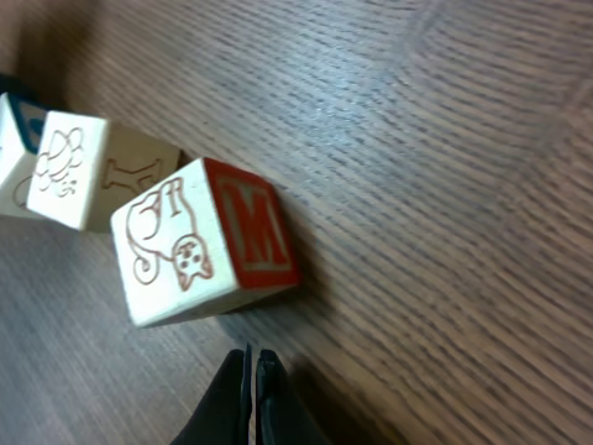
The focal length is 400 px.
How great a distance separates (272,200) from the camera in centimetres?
10.6

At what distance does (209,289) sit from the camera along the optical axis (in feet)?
0.261

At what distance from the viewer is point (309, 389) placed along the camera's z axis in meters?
0.100

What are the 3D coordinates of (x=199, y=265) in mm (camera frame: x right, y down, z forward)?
(-20, 9, 81)

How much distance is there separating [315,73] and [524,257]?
0.066m

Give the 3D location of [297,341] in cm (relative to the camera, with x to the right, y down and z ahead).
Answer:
(0.0, 3.0, 10.3)

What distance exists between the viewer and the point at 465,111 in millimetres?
91

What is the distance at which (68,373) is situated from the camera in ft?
0.460

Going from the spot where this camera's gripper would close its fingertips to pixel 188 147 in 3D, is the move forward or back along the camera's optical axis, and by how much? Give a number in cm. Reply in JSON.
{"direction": "forward", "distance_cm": 3.1}

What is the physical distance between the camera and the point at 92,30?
155 mm

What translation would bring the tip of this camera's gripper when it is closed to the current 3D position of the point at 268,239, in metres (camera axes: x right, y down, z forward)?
(0.004, -0.031, 0.002)

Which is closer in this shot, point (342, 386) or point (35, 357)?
point (342, 386)

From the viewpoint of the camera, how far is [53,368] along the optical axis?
0.145 meters

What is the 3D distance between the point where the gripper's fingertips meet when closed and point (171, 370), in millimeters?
39

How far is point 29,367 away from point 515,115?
0.185 m

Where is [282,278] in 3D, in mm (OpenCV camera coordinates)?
(-4, 13, 94)

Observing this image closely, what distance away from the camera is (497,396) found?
3.28 inches

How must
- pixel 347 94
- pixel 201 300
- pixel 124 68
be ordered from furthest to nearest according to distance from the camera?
pixel 124 68 > pixel 347 94 > pixel 201 300

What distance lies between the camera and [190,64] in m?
0.128

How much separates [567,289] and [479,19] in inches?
2.33

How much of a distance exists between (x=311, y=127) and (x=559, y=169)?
54 millimetres

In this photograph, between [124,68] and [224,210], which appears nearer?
[224,210]

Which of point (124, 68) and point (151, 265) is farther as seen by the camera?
point (124, 68)

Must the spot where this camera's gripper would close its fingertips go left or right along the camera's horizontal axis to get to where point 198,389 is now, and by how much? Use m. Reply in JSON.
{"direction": "left", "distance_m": 0.018}

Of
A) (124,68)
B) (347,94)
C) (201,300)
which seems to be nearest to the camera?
(201,300)

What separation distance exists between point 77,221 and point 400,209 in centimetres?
8.2

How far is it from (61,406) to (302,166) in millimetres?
127
